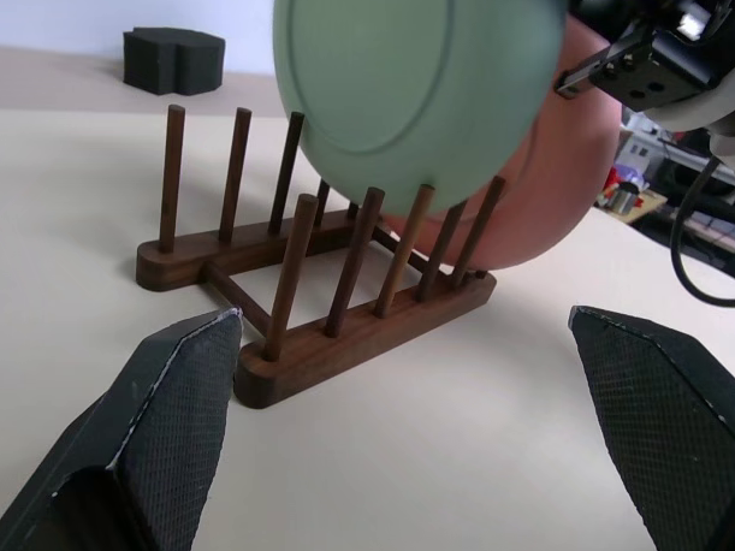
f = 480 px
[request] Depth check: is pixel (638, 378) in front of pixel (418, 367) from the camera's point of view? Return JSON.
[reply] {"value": true}
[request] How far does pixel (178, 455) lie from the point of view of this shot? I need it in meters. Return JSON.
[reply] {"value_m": 0.070}
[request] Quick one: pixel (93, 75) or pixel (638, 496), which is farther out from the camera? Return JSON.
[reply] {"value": "pixel (93, 75)"}
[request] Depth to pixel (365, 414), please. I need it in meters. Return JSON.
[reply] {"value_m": 0.217}
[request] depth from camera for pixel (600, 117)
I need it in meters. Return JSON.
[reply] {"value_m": 0.244}
